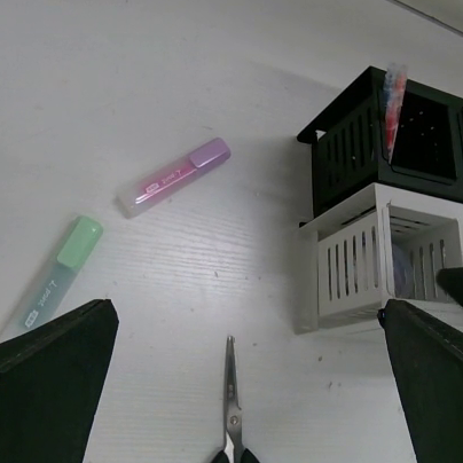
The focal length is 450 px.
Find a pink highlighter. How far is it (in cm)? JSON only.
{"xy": [142, 195], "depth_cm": 38.7}
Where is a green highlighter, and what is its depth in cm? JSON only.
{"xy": [40, 301], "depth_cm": 33.2}
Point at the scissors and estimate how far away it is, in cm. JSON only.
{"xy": [234, 462], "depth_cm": 37.4}
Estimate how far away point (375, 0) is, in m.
0.601
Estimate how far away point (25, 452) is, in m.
0.095
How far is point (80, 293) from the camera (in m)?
0.358
